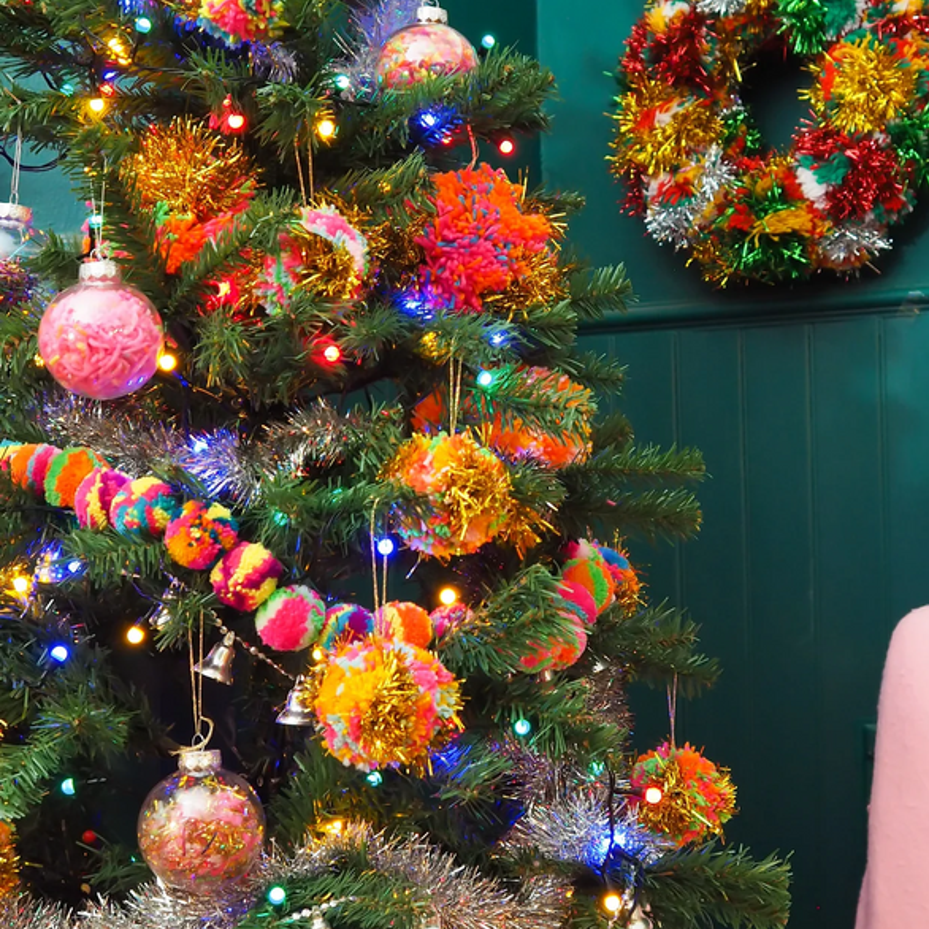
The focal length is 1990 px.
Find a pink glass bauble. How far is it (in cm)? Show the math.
Position in the image: (202, 826)
Edge pixels: (198, 894), (203, 750)
Apparent size = sqrt((203 - 198)^2 + (894 - 750)^2) = 144 px
Real size ≈ 9.3 cm
Distance from the camera = focal length * real size / apparent size = 1990 * 9.3 / 144 = 128.5 cm
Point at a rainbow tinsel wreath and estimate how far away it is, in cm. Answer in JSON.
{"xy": [844, 95], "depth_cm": 188.7}
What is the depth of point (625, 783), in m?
1.453
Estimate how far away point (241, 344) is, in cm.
131.0
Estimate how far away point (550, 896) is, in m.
1.373
